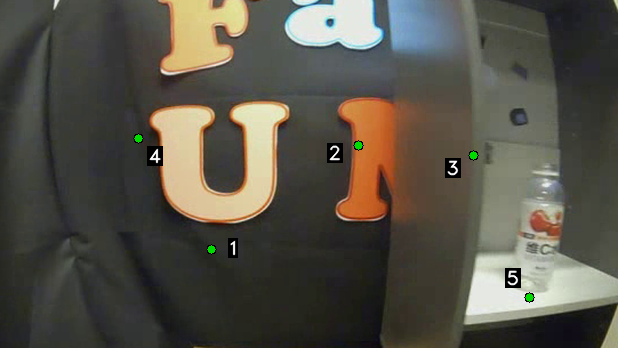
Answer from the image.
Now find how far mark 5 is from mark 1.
About 68.0 cm apart.
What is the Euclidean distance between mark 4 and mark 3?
It comes to 76.9 cm.
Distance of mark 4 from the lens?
83.7 cm.
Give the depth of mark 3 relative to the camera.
I'd estimate 34.9 cm.
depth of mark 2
About 81.2 cm from the camera.
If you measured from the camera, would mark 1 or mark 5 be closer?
Mark 5 is closer.
